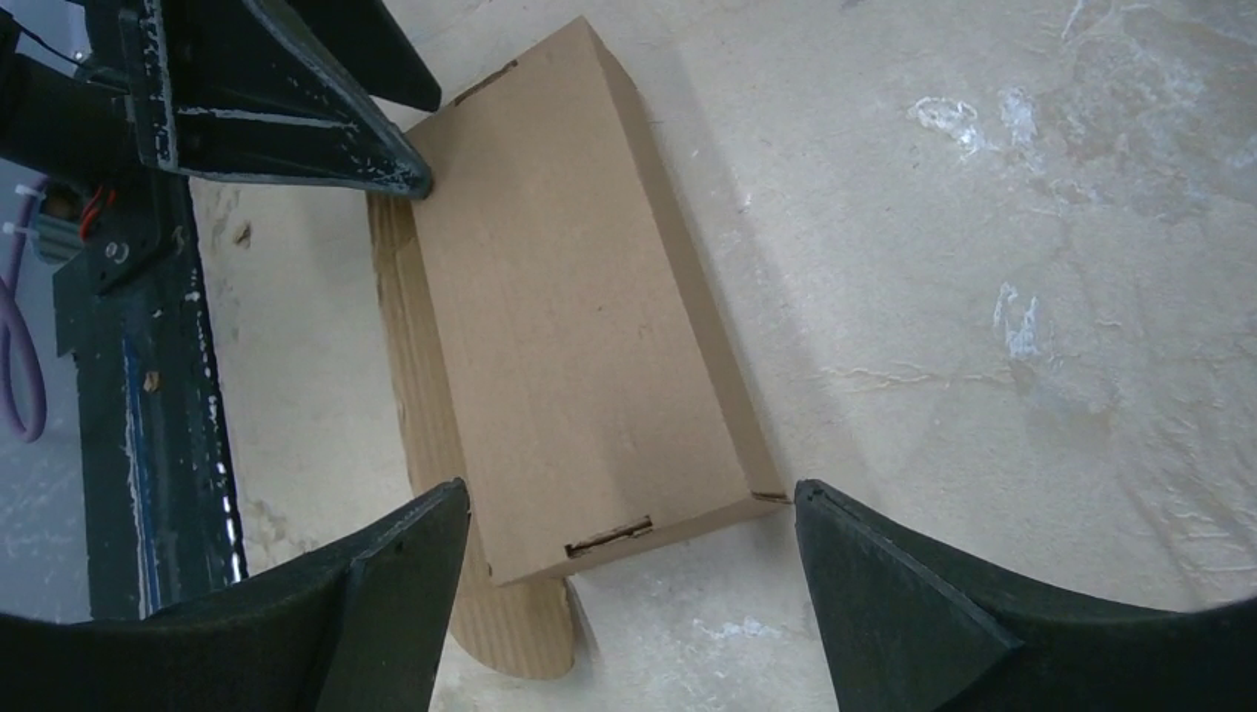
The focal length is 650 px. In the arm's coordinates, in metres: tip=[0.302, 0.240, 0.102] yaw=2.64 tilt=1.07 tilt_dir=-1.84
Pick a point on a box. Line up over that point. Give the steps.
Box: pixel (617, 459)
Going straight down, the gripper lands at: (687, 482)
Error right in the picture ≈ -0.022 m
Error up in the picture ≈ 0.007 m
Picture right, in the arm's axes = (cos(yaw), sin(yaw)) = (cos(2.64), sin(2.64)) = (-0.877, 0.481)
Picture up, in the arm's axes = (-sin(yaw), cos(yaw)) = (-0.481, -0.877)
Move = error right × picture right + error up × picture up = -0.022 × (-0.877, 0.481) + 0.007 × (-0.481, -0.877) = (0.016, -0.017) m
Target = tip + move = (0.302, 0.240) + (0.016, -0.017) = (0.318, 0.223) m
Distance to move = √(0.016² + (-0.017)²) = 0.023 m
Lined up before the move (within 0.02 m)? 0.023 ≥ 0.02, so no
